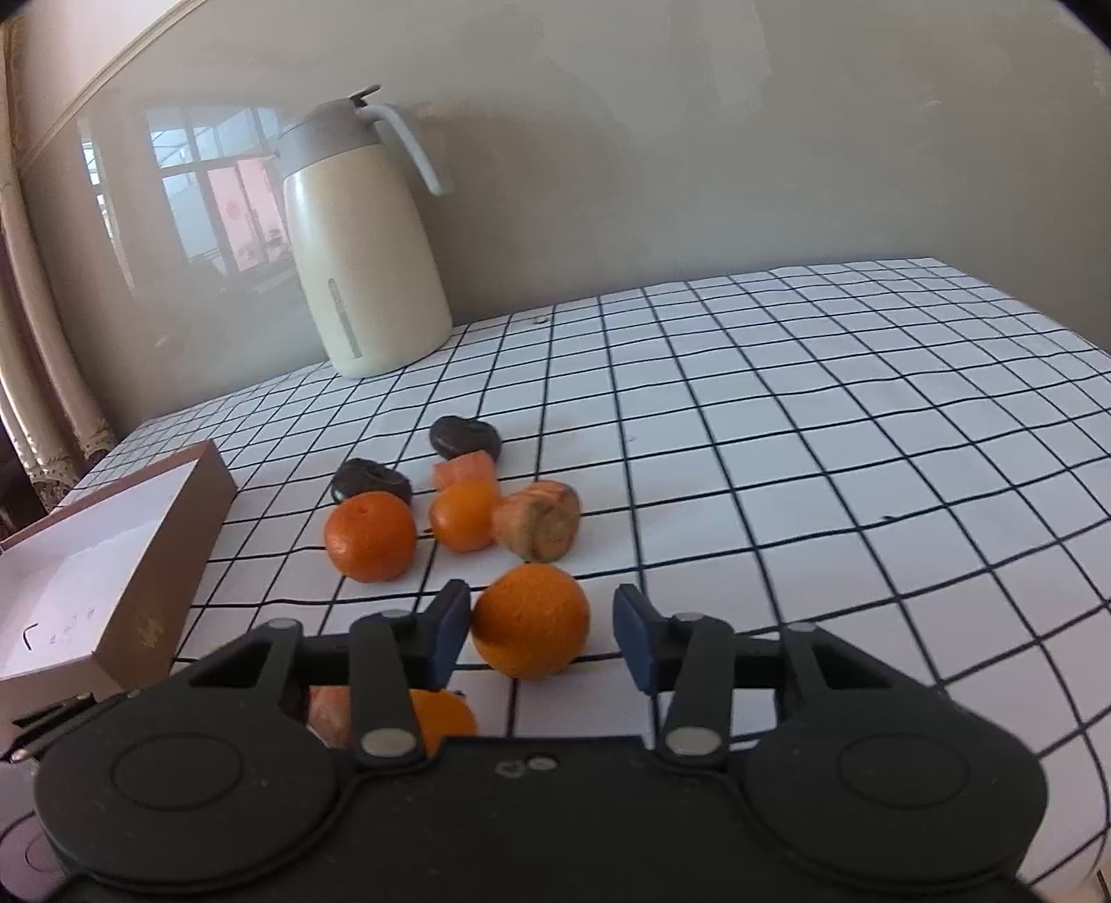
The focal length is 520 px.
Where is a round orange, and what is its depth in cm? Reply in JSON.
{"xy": [460, 515], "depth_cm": 22.2}
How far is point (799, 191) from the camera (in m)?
0.453
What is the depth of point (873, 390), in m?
0.264
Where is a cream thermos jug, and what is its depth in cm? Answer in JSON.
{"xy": [364, 261], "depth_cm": 41.4}
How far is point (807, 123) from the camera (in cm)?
40.9
